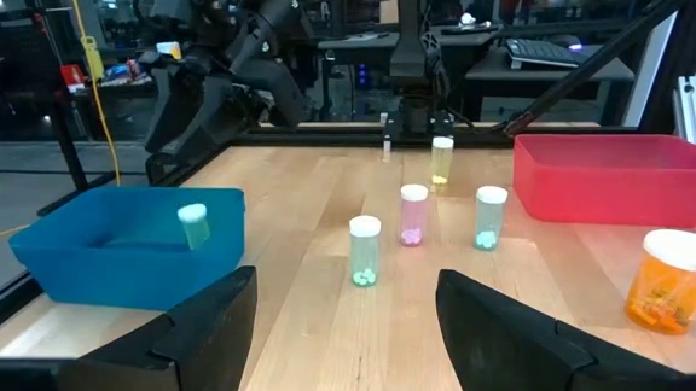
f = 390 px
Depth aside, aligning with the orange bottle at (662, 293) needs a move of 24.5 centimetres to the right and 9.2 centimetres down.
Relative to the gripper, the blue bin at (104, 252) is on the left.
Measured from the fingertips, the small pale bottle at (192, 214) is 29.3 centimetres away.
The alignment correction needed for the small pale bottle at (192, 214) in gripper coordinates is 12.6 centimetres to the left and 6.7 centimetres down.
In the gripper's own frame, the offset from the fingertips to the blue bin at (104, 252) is 18.0 centimetres to the left, 7.7 centimetres down and 19.0 centimetres forward.
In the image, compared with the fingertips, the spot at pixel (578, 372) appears lower.
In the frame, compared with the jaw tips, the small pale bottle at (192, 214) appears higher.
